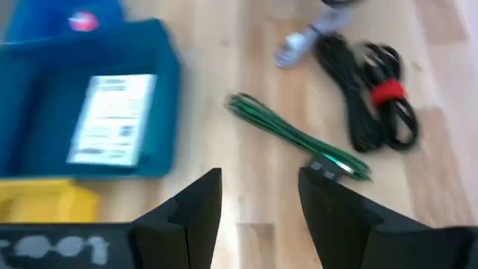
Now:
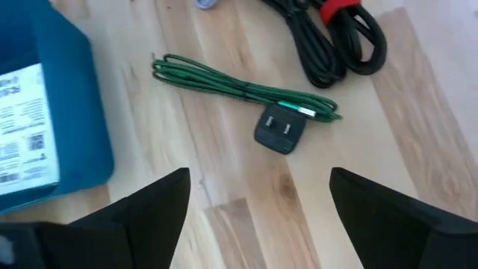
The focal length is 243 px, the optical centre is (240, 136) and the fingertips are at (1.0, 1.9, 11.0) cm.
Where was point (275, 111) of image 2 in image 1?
[320, 160]
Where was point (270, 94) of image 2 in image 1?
[318, 146]
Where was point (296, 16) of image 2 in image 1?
[352, 92]
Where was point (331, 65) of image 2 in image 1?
[371, 136]
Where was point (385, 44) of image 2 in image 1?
[419, 132]
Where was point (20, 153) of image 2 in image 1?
[109, 136]
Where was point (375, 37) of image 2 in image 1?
[413, 125]
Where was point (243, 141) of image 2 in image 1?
[285, 177]
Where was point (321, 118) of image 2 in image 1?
[355, 176]
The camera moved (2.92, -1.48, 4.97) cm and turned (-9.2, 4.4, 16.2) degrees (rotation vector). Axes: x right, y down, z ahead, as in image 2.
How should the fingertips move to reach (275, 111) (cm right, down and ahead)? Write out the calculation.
In image 1: (320, 160)
Lens distortion: small
With the camera's turn undone = (320, 160) rotated by (9.2, -4.4, -16.2) degrees = (298, 101)
Shift in x = 298 − 275 = 23 px
Pixels from centre = 298 − 240 = 58 px
Depth = (focal length × move right − pixels from centre × move ahead) ÷ shift = (243 × 2.92 − 58 × 4.97) ÷ 23 = (709.56 − 288.26) ÷ 23 = 421.3 ÷ 23 = 18.3 cm
Right of the camera = (x − centre x) × depth ÷ focal length = (275 − 240) × 18.3 ÷ 243 = 2.6 cm
Down from the camera = (y − centre y) × depth ÷ focal length = (111 − 136) × 18.3 ÷ 243 = -1.9 cm
From the fingertips = (right, down, depth) − fingertips = (2.6, -1.9, 18.3) − (1.0, 1.9, 11.0) = (1.6, -3.8, 7.3) cm
Is that point where the fingertips would close? no
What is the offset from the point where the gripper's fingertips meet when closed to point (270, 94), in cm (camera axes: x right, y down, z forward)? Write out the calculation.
In image 1: (318, 146)
Lens distortion: small
With the camera's turn undone = (318, 146) rotated by (9.2, -4.4, -16.2) degrees = (293, 88)
Shift in x = 293 − 270 = 23 px
Pixels from centre = 293 − 240 = 53 px
Depth = (focal length × move right − pixels from centre × move ahead) ÷ shift = (243 × 2.92 − 53 × 4.97) ÷ 23 = (709.56 − 263.41) ÷ 23 = 446.15 ÷ 23 = 19.4 cm
Right of the camera = (x − centre x) × depth ÷ focal length = (270 − 240) × 19.4 ÷ 243 = 2.4 cm
Down from the camera = (y − centre y) × depth ÷ focal length = (94 − 136) × 19.4 ÷ 243 = -3.4 cm
From the fingertips = (right, down, depth) − fingertips = (2.4, -3.4, 19.4) − (1.0, 1.9, 11.0) = (1.4, -5.3, 8.4) cm
Is that point where the fingertips would close? no
